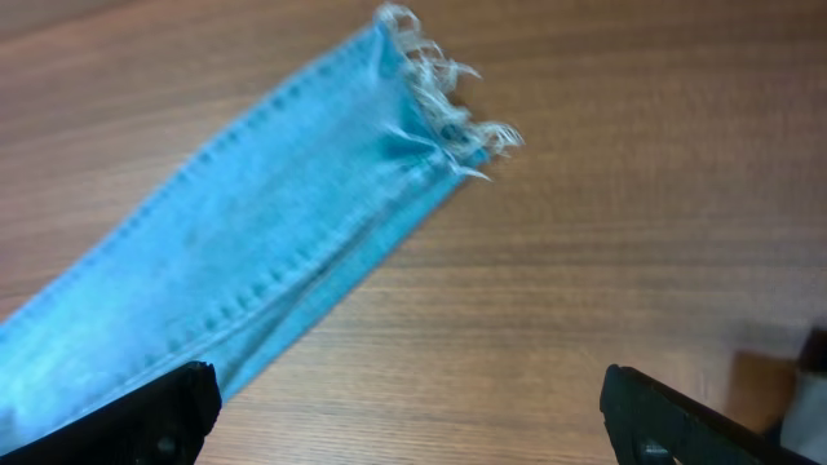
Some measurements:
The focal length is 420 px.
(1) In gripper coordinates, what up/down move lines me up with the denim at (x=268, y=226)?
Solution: down: 0.051m
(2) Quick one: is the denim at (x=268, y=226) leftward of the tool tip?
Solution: yes
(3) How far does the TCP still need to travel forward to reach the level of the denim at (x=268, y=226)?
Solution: ~0.203m
